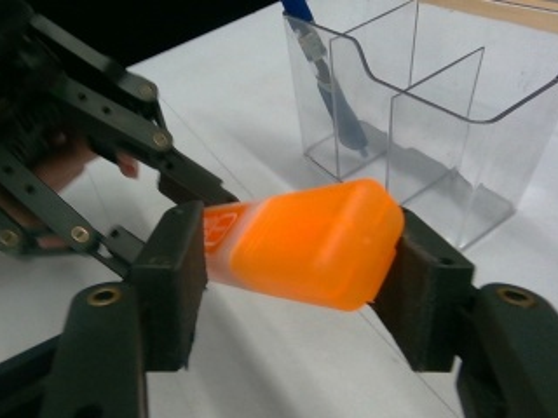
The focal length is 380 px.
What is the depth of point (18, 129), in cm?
14.4
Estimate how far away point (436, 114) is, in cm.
14.7
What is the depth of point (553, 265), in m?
0.181
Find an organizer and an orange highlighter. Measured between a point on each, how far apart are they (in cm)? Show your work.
Organizer: pixel (435, 79), depth ~ 17.3 cm
Orange highlighter: pixel (300, 246), depth ~ 7.8 cm
Offset across the image ~ 10.0 cm
Depth offset = 17.3 - 7.8 = 9.5 cm
Total distance = sqrt(offset across the image**2 + depth offset**2) = sqrt(10.0**2 + 9.5**2) = 13.8 cm
